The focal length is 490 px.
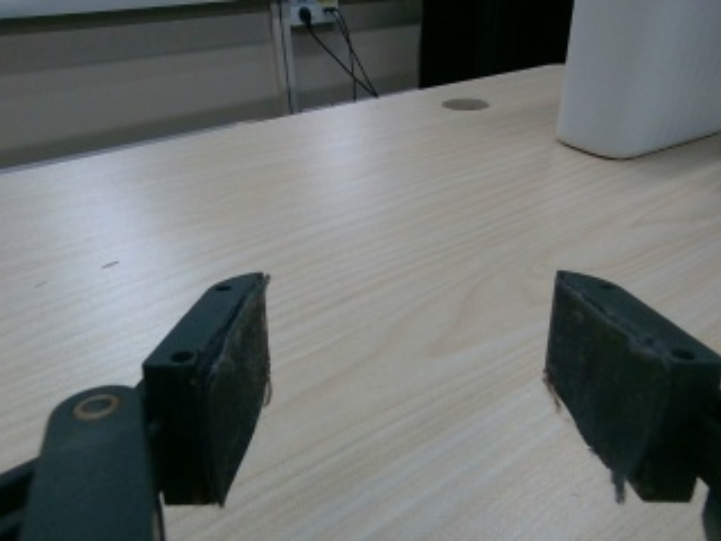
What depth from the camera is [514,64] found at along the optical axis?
51.33 inches

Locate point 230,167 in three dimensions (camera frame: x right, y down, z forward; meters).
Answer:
(-0.097, -0.077, 0.367)

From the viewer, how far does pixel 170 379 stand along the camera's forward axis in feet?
0.219

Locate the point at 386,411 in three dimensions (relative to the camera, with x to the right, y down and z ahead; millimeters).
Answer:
(9, 48, 166)

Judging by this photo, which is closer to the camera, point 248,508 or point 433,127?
point 248,508

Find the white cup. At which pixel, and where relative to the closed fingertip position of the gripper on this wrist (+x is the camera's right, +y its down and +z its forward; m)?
(659,68), offset (0.182, -0.138, 0.199)

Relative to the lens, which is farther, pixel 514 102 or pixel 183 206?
pixel 514 102

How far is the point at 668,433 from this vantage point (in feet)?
0.222

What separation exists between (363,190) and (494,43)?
1141mm

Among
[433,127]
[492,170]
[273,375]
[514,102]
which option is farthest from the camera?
[514,102]

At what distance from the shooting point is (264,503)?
0.455 ft

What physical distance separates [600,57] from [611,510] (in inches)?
11.77

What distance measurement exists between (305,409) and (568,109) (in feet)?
1.016

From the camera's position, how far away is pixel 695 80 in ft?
1.096

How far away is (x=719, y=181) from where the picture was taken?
0.315 meters

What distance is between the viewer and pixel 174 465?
70 millimetres

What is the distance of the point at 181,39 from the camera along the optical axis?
1.376m

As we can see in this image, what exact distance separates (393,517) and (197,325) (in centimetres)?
8.9
